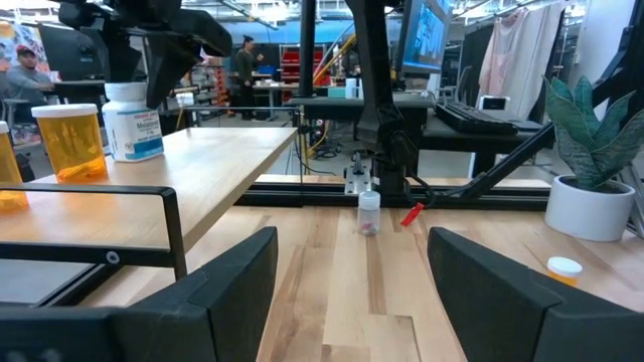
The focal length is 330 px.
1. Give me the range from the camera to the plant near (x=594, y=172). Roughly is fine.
46 cm.
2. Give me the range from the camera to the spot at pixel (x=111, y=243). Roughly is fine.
19 cm.
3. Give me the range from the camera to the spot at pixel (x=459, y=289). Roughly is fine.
9 cm.
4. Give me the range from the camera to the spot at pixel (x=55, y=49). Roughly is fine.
320 cm.
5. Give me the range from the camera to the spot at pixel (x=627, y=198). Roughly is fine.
45 cm.
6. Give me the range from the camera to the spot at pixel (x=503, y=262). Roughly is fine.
8 cm.
